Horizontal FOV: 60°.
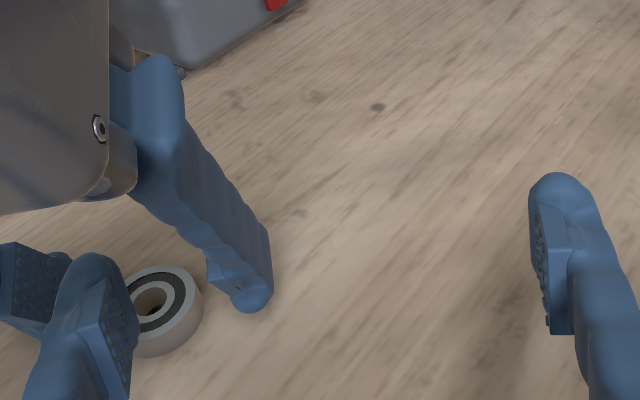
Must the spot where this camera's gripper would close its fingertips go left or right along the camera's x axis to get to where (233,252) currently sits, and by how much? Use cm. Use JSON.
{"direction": "left", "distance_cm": 2.5}

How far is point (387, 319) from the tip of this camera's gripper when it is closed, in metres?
0.039

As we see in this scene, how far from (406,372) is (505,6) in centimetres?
25.9

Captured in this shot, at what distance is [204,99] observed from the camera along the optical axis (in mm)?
330

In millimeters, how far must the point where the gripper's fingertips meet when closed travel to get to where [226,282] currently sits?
32

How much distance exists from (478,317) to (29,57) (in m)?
0.165

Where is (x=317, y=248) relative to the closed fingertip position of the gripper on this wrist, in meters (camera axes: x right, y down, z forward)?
(-0.002, 0.002, 0.051)

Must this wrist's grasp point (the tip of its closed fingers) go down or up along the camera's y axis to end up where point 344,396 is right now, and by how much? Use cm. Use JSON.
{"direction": "down", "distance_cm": 4.5}

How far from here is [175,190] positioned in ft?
0.357

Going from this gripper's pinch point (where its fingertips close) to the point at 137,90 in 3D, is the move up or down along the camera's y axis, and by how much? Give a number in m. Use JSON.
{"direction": "up", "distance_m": 0.038}

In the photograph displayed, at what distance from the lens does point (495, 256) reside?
0.208 m

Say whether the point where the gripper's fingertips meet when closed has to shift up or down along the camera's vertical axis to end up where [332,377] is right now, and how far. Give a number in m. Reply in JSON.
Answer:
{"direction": "down", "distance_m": 0.041}

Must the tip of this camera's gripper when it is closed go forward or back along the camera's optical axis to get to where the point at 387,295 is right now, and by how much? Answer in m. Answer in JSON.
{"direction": "forward", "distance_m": 0.028}

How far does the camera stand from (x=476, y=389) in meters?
0.172

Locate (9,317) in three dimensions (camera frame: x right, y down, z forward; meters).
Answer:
(-0.100, 0.038, 0.180)

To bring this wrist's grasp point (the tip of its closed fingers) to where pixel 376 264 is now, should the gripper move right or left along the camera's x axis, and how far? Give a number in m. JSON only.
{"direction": "right", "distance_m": 0.020}

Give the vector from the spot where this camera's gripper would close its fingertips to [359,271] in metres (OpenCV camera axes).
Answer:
(0.014, 0.009, 0.039)

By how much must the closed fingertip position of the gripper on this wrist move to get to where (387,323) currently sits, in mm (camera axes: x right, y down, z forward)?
(22, 25, 20)

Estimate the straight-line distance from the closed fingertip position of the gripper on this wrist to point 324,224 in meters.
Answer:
0.061

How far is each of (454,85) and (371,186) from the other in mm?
86
